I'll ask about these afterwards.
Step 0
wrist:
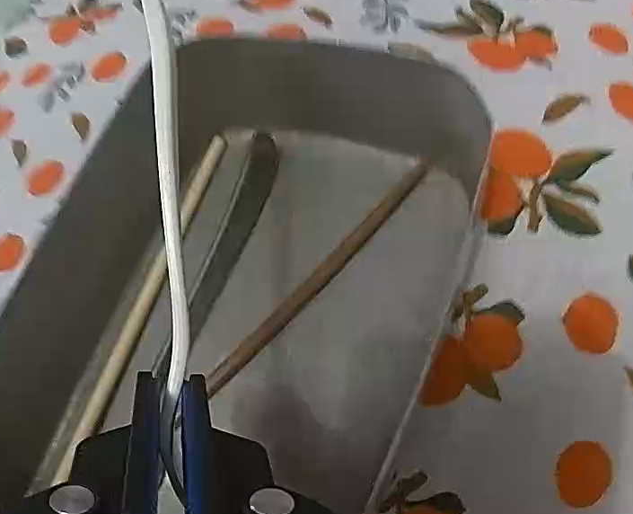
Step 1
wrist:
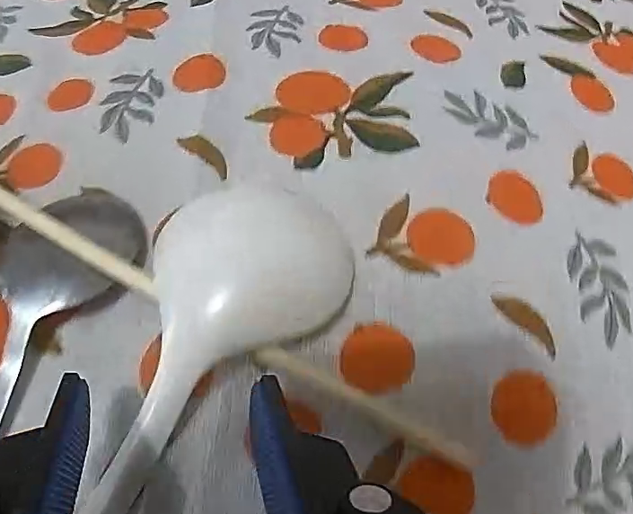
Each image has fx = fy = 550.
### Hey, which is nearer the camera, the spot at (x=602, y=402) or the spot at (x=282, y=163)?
The spot at (x=602, y=402) is closest.

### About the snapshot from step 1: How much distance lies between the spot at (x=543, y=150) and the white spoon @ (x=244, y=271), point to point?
0.123 m

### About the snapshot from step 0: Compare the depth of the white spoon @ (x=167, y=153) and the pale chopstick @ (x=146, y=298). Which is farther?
That would be the pale chopstick.

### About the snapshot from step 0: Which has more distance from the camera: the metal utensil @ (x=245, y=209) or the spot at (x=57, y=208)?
The metal utensil @ (x=245, y=209).

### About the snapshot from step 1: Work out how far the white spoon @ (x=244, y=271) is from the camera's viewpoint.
It's roughly 0.143 m from the lens.

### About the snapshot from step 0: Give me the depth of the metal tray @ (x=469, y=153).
Roughly 0.178 m.

